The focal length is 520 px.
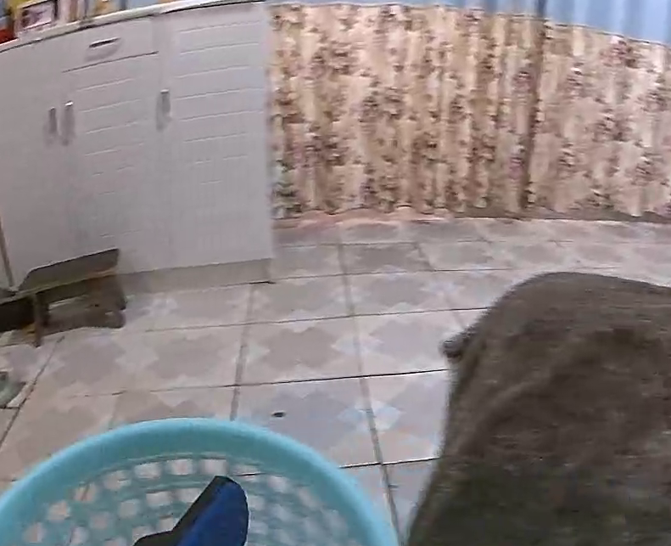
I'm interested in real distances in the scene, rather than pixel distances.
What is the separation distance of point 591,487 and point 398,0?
2122 millimetres

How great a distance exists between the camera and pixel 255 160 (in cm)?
161.0

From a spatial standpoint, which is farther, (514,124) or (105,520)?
(514,124)

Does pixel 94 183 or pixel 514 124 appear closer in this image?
pixel 94 183

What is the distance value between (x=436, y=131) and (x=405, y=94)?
21.2cm

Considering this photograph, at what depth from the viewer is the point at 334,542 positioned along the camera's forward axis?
268 mm

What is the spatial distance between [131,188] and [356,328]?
0.85 metres

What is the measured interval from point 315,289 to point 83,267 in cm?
76.6

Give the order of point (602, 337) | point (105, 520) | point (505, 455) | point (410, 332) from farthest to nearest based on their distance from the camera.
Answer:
point (410, 332), point (602, 337), point (105, 520), point (505, 455)

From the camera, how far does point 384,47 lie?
204.5 centimetres

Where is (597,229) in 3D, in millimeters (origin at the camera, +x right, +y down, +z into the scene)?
(1223, -230, 2265)

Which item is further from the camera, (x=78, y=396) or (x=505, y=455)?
(x=78, y=396)

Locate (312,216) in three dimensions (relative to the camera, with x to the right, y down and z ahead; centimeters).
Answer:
(-10.5, -24.7, 232.3)

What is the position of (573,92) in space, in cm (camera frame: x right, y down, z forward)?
(103.7, -85.9, 212.8)

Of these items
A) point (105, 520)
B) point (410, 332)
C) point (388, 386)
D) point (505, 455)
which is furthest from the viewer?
point (410, 332)

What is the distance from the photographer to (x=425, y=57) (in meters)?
2.06

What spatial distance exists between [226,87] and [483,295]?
1.03 metres

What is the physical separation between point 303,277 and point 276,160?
2.227ft

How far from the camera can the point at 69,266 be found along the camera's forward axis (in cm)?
156.1

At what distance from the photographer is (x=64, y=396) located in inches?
47.26

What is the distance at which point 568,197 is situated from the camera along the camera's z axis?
2.34 metres

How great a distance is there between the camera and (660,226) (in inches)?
92.50

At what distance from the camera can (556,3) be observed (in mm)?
1950
